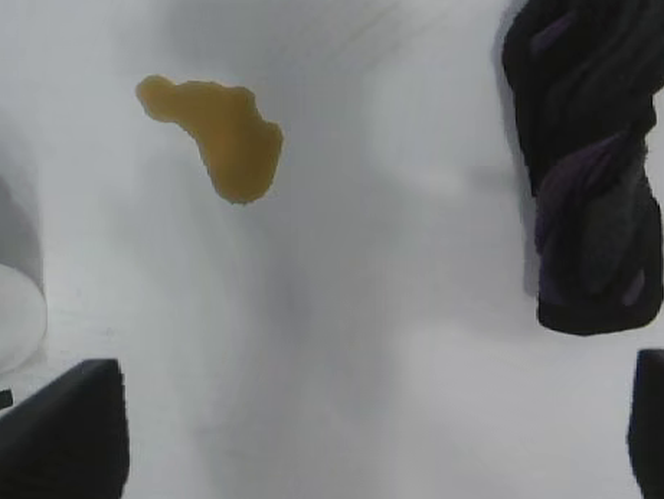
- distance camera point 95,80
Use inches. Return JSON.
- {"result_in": 13.0}
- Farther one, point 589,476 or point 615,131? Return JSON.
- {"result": "point 589,476"}
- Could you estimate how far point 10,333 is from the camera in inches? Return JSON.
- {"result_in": 12.7}
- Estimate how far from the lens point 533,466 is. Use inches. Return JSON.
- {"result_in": 10.2}
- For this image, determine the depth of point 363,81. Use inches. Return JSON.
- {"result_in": 10.9}
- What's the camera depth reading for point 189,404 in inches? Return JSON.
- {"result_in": 12.6}
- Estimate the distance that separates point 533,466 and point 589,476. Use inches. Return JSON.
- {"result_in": 0.7}
